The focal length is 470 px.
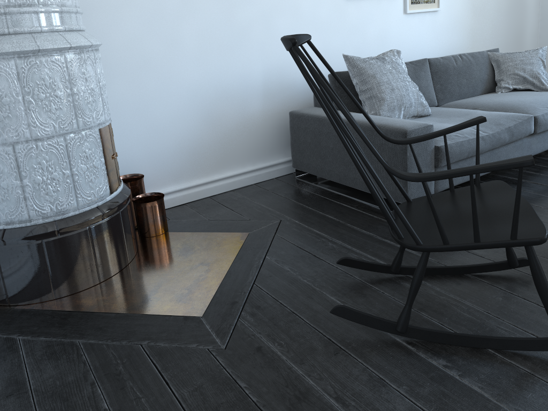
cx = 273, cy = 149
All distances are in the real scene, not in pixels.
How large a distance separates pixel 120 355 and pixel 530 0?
5.05m

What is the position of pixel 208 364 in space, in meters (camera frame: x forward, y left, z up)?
(1.52, 0.21, -0.69)

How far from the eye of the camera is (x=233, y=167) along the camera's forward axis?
319cm

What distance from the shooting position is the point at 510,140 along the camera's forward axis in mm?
2866

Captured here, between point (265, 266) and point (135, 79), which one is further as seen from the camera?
point (135, 79)

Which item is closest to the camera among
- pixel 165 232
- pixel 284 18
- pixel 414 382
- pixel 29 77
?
pixel 414 382

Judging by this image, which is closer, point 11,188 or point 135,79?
point 11,188

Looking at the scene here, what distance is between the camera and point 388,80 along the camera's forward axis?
2.95 m

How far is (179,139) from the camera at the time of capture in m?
2.93

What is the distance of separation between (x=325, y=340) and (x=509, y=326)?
616 millimetres

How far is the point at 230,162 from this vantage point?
3.17 m

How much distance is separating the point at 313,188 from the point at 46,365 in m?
1.88

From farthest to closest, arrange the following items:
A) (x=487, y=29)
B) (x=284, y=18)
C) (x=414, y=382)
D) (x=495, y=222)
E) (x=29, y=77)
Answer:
(x=487, y=29)
(x=284, y=18)
(x=29, y=77)
(x=495, y=222)
(x=414, y=382)

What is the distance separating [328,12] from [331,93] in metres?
2.19

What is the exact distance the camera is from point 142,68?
8.96ft

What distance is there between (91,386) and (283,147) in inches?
85.2

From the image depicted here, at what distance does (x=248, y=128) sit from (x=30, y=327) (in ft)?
5.86

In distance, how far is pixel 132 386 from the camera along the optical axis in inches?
57.1

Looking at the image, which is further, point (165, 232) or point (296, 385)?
point (165, 232)

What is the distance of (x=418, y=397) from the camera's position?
1317mm

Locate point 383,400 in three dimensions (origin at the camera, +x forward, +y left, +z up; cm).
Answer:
(132, -31, -70)

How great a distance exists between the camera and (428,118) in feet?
10.1

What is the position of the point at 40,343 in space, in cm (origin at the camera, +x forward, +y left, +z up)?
(170, 84, -70)
